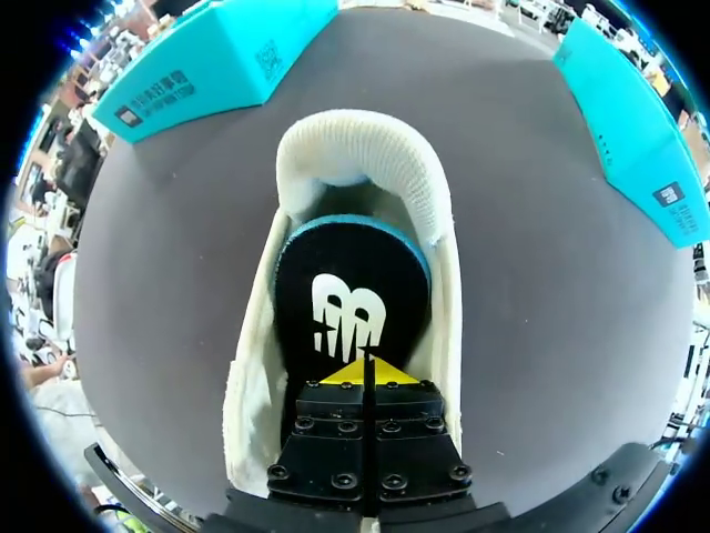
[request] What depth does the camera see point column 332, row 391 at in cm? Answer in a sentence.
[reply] Along the camera's viewing axis, point column 332, row 391 is 7.6 centimetres out.
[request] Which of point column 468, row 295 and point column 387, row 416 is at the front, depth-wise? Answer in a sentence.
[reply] Of point column 468, row 295 and point column 387, row 416, nearest the camera position is point column 387, row 416.
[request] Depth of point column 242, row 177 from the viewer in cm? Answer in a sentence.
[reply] The scene depth at point column 242, row 177 is 17.5 centimetres.
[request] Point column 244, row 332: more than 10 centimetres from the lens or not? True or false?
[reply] False.
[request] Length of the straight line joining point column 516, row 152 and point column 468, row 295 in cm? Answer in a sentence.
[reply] Between point column 516, row 152 and point column 468, row 295, the distance is 14.4 centimetres.
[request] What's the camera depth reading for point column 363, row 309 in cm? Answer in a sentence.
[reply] From the lens, point column 363, row 309 is about 8.5 centimetres away.
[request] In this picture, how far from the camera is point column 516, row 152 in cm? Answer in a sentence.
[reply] From the lens, point column 516, row 152 is about 16.5 centimetres away.
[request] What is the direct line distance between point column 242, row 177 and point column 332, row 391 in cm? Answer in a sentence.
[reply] The distance from point column 242, row 177 to point column 332, row 391 is 19.2 centimetres.
